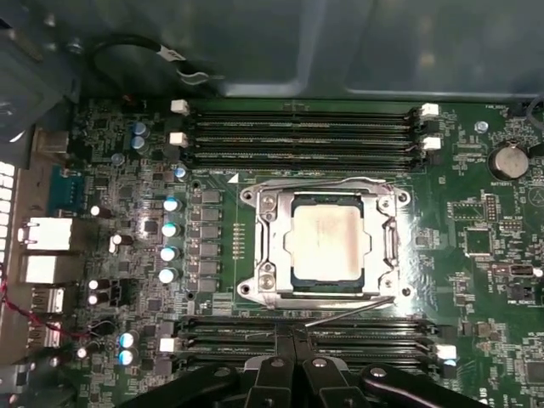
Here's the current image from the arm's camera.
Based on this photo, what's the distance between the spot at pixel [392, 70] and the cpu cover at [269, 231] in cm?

11.2 cm

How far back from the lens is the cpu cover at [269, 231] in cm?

19.7 cm

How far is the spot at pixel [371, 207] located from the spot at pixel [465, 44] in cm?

9.3 cm

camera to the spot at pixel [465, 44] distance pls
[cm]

15.9 cm

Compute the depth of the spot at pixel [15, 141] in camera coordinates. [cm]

16.8 cm

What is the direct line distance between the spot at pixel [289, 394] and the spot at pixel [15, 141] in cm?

17.7 cm

